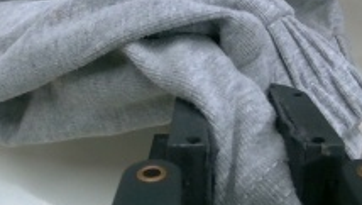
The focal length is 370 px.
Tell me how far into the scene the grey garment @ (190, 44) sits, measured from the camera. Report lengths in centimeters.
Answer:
10 cm
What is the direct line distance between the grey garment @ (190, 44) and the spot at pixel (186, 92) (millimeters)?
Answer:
16 mm
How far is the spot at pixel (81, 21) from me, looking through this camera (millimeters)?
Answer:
108 mm
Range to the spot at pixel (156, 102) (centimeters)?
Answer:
12 cm
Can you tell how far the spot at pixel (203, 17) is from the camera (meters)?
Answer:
0.10 m
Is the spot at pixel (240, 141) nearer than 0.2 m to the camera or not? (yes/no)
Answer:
yes
